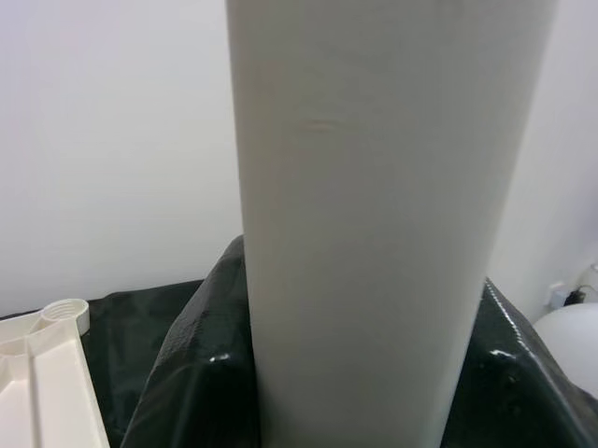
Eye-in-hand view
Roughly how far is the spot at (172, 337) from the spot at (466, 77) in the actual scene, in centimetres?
5.9
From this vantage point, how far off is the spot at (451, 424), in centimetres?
6.2
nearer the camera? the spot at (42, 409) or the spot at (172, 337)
spot at (172, 337)
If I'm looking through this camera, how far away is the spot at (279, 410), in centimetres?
6.1
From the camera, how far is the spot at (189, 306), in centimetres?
7.0
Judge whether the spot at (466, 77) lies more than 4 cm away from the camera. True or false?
true
